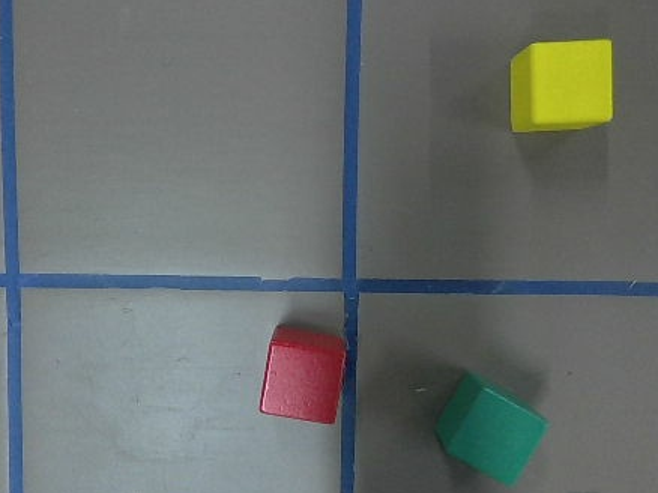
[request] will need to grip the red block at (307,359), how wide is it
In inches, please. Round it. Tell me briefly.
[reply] To fit around the red block at (307,359), the fingers should spread 2 in.
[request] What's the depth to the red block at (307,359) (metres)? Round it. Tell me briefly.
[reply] The red block at (307,359) has a depth from the camera of 0.44 m.
